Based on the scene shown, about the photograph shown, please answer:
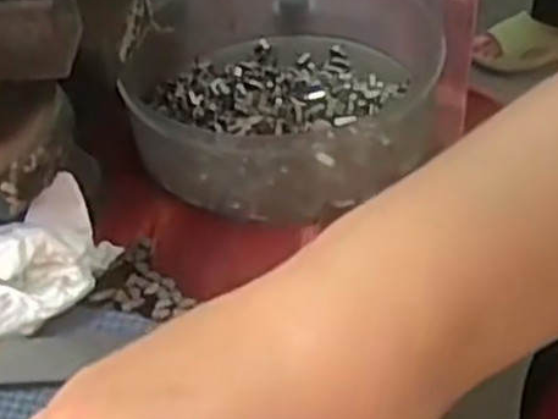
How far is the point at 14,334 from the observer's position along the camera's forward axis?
12.74 inches

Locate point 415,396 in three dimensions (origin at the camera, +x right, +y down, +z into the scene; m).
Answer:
(0.030, 0.041, 0.206)

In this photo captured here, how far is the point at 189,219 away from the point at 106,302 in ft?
0.19

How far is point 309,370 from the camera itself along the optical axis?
0.657 feet

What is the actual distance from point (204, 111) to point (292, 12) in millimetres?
92

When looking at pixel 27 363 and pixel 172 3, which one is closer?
pixel 27 363

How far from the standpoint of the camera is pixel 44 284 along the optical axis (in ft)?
1.09

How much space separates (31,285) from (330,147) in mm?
136

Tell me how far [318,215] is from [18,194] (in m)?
0.12

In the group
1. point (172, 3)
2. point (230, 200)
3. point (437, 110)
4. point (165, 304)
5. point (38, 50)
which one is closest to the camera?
point (38, 50)

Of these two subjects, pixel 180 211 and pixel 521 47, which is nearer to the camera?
pixel 180 211

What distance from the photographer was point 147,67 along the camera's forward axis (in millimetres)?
442

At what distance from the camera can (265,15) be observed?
471mm

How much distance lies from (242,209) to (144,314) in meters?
0.06

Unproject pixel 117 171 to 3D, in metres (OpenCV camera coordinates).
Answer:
(-0.069, -0.016, 0.391)

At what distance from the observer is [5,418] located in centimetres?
30.5

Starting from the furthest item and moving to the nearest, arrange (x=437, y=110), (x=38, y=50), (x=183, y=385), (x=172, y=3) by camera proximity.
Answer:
(x=172, y=3) > (x=437, y=110) > (x=38, y=50) > (x=183, y=385)

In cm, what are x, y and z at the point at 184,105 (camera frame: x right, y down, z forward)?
(-4.3, -4.8, 42.2)

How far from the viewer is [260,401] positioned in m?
0.20

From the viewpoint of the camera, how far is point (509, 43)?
5.491ft

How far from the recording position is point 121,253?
0.36 m

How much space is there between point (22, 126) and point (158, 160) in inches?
3.33

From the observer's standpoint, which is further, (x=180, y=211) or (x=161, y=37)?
(x=161, y=37)
